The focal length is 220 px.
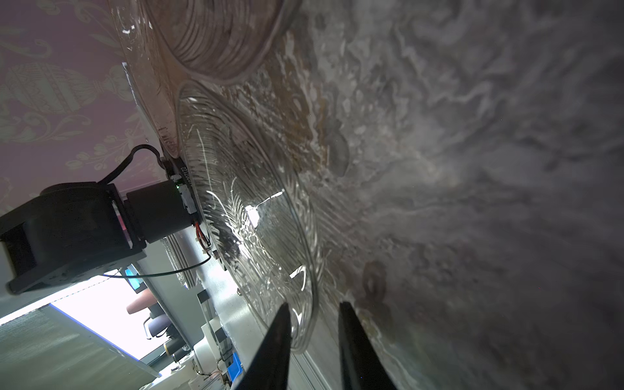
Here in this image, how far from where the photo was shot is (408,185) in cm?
6.1

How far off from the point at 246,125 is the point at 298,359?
19.0 cm

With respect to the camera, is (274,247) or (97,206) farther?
(97,206)

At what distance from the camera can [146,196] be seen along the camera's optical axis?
260 mm

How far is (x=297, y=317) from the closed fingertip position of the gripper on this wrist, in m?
0.075

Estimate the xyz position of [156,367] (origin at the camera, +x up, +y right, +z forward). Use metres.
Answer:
(-1.127, -1.064, 1.496)

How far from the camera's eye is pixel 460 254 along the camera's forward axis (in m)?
0.057

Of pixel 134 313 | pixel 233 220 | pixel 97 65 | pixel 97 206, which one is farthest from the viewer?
pixel 134 313

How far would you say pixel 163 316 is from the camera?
1275mm

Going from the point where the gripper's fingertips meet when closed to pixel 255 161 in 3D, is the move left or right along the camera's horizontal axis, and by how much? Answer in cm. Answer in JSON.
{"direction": "left", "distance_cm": 3.3}

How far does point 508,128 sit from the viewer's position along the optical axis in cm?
4.2

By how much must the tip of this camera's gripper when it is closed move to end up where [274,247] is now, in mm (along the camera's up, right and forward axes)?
(15, -26, 52)

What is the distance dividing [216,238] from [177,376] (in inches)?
32.12

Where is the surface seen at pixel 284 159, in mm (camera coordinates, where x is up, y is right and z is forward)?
(14, -13, 104)

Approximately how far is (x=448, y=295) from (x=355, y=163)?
45 mm

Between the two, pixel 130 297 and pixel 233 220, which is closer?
pixel 233 220

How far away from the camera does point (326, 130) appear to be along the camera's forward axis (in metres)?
0.077

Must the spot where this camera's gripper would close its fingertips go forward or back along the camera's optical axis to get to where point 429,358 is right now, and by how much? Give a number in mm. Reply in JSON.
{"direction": "back", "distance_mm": 18}

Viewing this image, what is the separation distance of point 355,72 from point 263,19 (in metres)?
0.046

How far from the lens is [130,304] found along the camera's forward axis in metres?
1.033

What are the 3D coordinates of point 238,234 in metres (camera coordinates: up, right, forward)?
(-0.037, -0.068, 0.201)

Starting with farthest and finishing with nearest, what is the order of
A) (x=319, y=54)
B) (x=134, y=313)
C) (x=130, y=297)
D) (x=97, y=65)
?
(x=134, y=313)
(x=130, y=297)
(x=97, y=65)
(x=319, y=54)

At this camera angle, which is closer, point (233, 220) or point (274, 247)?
point (274, 247)

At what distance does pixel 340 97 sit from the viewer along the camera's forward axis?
0.224ft

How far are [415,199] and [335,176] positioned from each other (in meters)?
0.030

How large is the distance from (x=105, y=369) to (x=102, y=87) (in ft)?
5.152

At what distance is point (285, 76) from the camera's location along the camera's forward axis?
8.4 centimetres
